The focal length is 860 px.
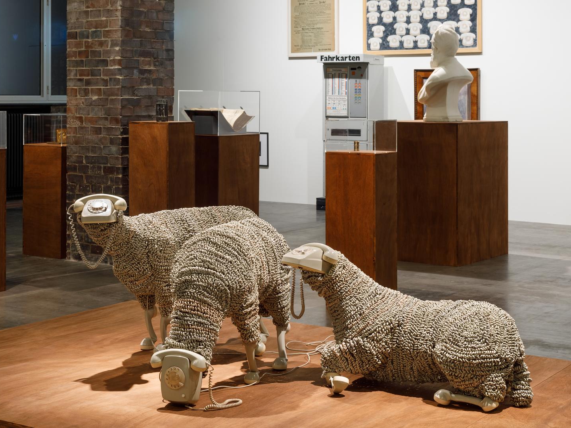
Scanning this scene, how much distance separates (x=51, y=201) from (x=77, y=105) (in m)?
0.88

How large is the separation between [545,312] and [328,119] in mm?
5454

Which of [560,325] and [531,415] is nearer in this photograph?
[531,415]

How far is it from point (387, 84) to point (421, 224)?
12.2 ft

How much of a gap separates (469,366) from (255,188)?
156 inches

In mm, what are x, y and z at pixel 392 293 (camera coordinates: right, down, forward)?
(431, 318, 3467)

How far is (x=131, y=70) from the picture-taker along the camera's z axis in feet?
21.3

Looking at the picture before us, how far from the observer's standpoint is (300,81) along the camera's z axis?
35.7 ft

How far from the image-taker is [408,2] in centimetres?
990

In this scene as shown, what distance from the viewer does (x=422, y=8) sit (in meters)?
9.83

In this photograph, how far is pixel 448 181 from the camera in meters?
6.71

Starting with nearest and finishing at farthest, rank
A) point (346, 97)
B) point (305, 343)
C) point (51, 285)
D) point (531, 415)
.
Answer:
point (531, 415)
point (305, 343)
point (51, 285)
point (346, 97)

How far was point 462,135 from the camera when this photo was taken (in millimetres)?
6713

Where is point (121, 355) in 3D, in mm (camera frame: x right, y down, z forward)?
(-751, 650, 3918)

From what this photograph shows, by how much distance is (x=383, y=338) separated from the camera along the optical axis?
327 centimetres

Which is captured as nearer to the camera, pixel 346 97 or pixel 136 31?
pixel 136 31

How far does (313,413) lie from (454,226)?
3861mm

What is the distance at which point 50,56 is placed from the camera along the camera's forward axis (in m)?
11.5

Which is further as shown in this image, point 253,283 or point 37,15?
point 37,15

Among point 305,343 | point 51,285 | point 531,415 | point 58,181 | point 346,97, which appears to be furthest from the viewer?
point 346,97

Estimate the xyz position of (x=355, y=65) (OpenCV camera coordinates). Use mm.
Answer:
(812, -1723, 9996)

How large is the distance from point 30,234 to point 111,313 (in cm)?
264

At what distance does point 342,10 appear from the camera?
1049 centimetres
